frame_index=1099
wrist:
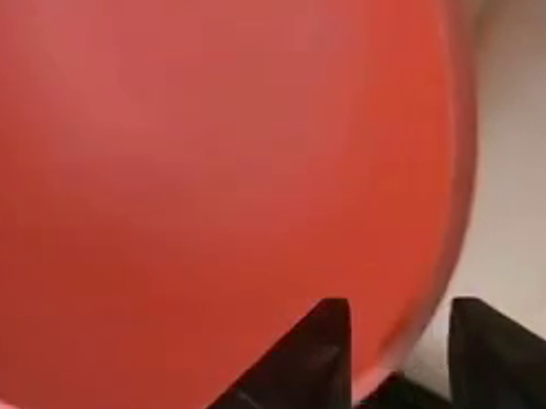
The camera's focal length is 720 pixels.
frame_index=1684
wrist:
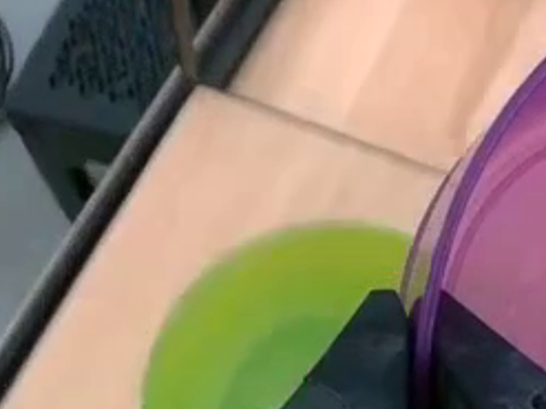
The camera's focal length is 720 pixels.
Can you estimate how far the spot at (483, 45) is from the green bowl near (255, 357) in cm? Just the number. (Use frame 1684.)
22.8
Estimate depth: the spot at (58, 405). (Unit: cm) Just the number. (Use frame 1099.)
16.4
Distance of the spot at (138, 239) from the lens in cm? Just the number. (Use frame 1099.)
18.5
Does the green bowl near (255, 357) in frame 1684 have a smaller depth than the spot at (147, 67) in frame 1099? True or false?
false
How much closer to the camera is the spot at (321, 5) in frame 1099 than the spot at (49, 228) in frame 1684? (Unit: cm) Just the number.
114.1
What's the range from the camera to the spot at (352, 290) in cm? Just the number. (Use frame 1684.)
25.8
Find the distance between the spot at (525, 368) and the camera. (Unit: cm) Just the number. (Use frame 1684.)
7.4
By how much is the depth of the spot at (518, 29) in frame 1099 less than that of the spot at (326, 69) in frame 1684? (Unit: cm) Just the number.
23.2
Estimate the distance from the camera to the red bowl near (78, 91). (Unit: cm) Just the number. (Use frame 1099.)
18.7
